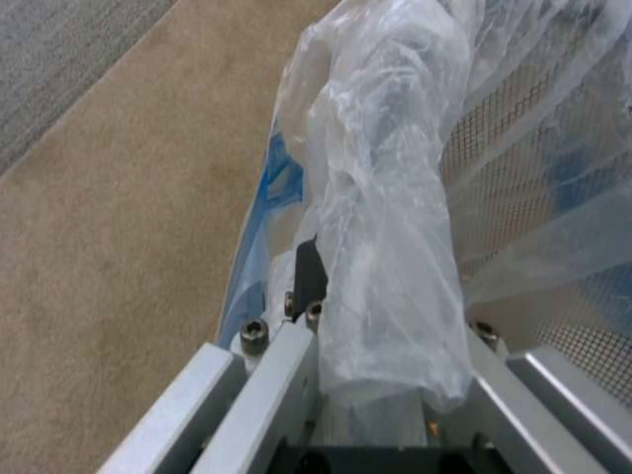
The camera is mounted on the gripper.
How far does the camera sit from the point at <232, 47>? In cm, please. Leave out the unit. 60.4
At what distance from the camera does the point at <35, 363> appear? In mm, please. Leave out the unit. 403
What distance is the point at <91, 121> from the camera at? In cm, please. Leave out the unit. 53.0
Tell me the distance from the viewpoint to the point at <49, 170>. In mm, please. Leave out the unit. 497
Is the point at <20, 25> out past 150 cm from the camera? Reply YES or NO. NO
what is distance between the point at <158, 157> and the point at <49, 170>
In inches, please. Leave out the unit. 6.6
